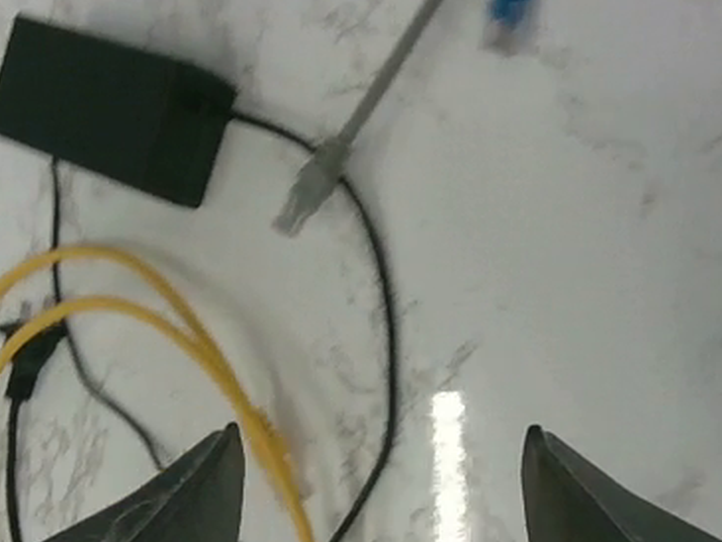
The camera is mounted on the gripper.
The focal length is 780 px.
Point (268, 418) is how far from point (303, 323)? I need it in cm. Answer: My estimate is 4 cm.
How long would a straight line from point (220, 167) to point (169, 424) be? I need it in cm. Answer: 12 cm or so.
What's the z-distance of point (228, 313) from the camera? I need it in cm. Answer: Point (228, 313) sits about 34 cm away.
Of point (169, 424) and point (485, 198), which lies nearer to the camera? Answer: Pretty sure it's point (485, 198).
How far off is point (220, 167) from whoever took this picture? I need it in cm. Answer: Point (220, 167) sits about 35 cm away.
Give the depth of point (268, 418) relative to the camera. I need it in cm. Answer: 31 cm, roughly.
Depth reading at point (303, 323)? I need it in cm. Answer: I'd say 33 cm.
i need the depth for point (337, 105)
I need it in cm. Answer: 33 cm.
